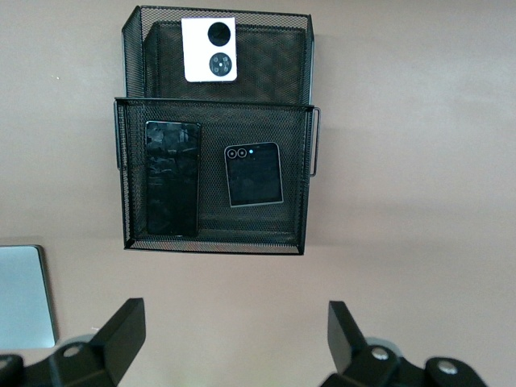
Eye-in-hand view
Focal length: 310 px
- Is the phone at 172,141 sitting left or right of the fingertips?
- Left
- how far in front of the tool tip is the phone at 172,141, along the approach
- About 26.2 centimeters
